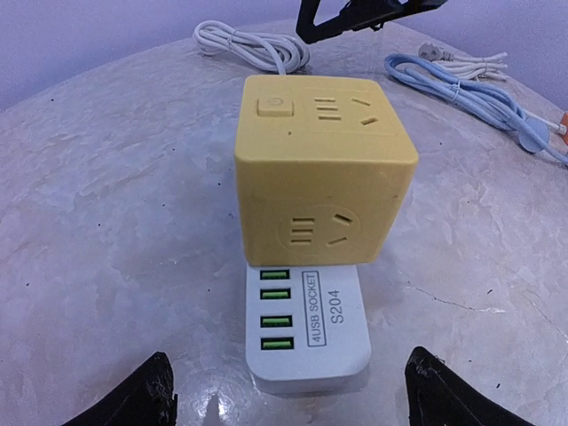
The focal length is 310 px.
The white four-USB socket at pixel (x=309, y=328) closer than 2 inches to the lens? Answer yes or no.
No.
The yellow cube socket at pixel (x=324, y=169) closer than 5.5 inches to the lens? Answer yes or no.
Yes.
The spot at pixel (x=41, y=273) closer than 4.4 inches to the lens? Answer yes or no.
No.
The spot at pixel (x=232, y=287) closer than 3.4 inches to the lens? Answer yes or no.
No.
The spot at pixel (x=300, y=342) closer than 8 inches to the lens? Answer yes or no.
Yes.
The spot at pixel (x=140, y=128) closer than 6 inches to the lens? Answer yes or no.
No.
